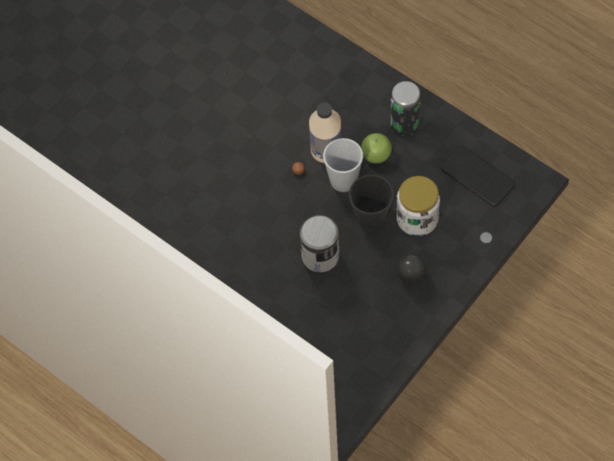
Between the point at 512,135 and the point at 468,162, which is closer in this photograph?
the point at 468,162

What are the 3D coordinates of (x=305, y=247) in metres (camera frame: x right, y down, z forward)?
(-0.002, 0.034, 3.372)

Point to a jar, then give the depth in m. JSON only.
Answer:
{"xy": [405, 108], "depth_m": 3.486}

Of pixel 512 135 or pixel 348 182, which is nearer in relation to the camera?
pixel 348 182

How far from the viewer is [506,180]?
11.550ft

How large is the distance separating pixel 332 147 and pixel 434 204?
0.24 m

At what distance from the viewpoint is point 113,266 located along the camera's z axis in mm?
3113

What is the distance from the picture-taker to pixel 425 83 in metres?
4.51

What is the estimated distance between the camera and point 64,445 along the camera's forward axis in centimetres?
408.9

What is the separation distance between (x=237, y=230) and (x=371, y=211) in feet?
0.89

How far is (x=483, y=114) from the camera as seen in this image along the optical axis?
4464 mm

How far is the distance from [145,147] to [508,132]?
3.934 ft

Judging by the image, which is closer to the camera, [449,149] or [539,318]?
[449,149]

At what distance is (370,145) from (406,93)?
13.0 centimetres

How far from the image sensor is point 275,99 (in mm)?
3636

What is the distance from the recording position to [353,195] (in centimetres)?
346.3

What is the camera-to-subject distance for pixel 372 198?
351.1cm

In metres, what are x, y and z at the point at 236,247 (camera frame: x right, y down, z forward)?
(-0.141, 0.033, 3.481)
